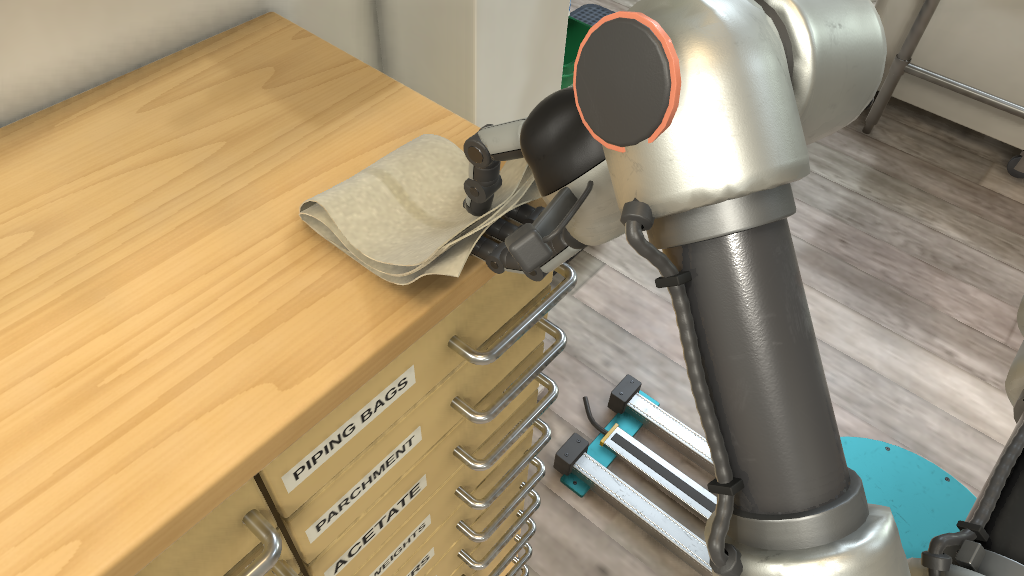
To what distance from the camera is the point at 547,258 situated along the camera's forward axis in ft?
1.189

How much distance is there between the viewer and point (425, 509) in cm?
76.9

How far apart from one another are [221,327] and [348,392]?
10.3 cm

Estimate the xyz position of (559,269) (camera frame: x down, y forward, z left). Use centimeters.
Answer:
(-1.7, 66.0, -4.4)

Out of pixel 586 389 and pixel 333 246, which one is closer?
pixel 333 246

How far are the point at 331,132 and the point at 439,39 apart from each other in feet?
0.923

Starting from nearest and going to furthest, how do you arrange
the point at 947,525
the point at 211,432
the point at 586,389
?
the point at 211,432 → the point at 947,525 → the point at 586,389

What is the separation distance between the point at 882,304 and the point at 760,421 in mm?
1821

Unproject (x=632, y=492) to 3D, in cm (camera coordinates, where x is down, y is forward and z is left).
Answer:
(41.6, 145.0, -24.5)

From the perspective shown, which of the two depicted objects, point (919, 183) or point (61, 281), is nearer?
point (61, 281)

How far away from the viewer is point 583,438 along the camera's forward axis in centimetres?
150.2

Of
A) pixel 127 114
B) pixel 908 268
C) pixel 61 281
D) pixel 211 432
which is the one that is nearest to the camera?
pixel 211 432

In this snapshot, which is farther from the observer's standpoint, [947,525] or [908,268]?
[908,268]

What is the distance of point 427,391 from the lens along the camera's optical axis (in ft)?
2.028

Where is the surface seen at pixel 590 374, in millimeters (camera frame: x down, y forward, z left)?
(204, 1684, -185)

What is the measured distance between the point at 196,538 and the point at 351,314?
177 mm

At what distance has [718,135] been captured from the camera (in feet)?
0.814

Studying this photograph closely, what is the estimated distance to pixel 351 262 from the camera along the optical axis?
1.821 feet

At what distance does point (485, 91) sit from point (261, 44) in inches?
10.89

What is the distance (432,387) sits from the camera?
62.2 centimetres

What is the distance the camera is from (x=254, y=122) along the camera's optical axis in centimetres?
66.6

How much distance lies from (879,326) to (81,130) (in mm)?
1785

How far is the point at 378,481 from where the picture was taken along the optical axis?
63.6 cm
